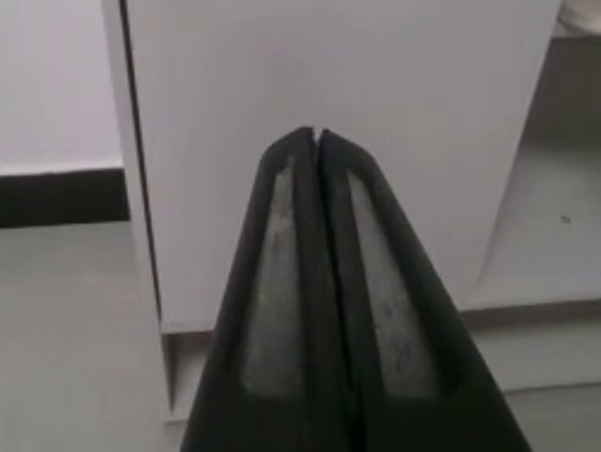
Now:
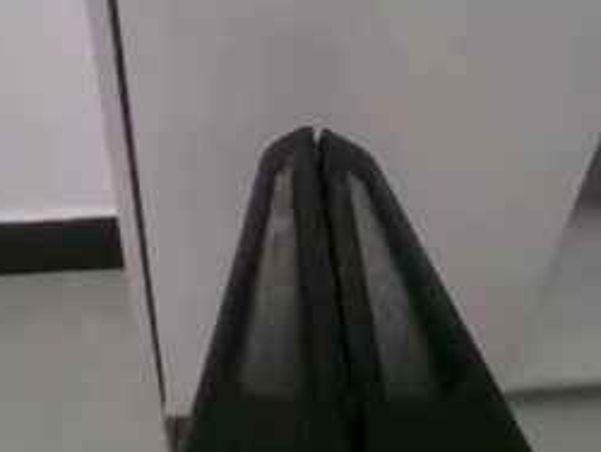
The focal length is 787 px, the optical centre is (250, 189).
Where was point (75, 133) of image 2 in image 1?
[73, 86]
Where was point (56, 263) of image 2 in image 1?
[56, 214]
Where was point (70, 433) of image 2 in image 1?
[74, 366]
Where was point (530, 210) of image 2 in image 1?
[487, 124]
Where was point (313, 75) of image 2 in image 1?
out of view
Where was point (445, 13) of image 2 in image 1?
out of view
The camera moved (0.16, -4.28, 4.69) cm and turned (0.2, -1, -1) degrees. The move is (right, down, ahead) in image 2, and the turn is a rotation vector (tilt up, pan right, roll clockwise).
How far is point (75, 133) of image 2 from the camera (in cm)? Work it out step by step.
Match in image 1: (73, 86)
Lens distortion: small
Without the rotation = (73, 86) rotated by (-0.2, 1, 1) degrees = (89, 86)
Disparity in y = 86 - 133 = -47 px
Pixels from centre = 86 - 189 = -103 px
Depth = (focal length * move down - pixels from centre * move ahead) / disparity = (787 * (-4.28) - (-103) * 4.69) / (-47) = (-3368.36 - (-483.07)) / (-47) = -2885.29 / (-47) = 61.4 cm
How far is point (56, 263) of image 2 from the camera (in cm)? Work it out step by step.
Match in image 1: (56, 214)
Lens distortion: small
Without the rotation = (56, 214) rotated by (-0.2, 1, 1) degrees = (70, 213)
Disparity in y = 213 - 263 = -50 px
Pixels from centre = 213 - 189 = 24 px
Depth = (focal length * move down - pixels from centre * move ahead) / disparity = (787 * (-4.28) - 24 * 4.69) / (-50) = (-3368.36 - 112.56) / (-50) = -3480.92 / (-50) = 69.6 cm
